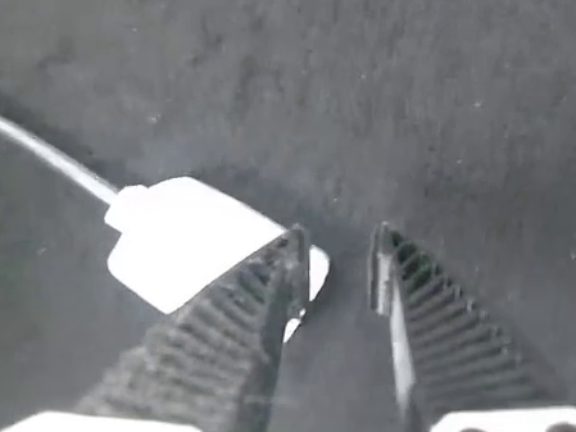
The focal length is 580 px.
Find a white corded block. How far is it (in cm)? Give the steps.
Pixel: (185, 232)
Edges: (114, 274), (225, 194)
Span in the image = √((225 - 114)² + (274 - 194)²) = 137 px
Real span ≈ 3.4 cm
Depth = focal length · real span / span in the image = 580 · 3.4 / 137 = 14.4 cm
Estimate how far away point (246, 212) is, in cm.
15.4
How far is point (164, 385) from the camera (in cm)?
8.5
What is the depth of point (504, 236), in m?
0.160
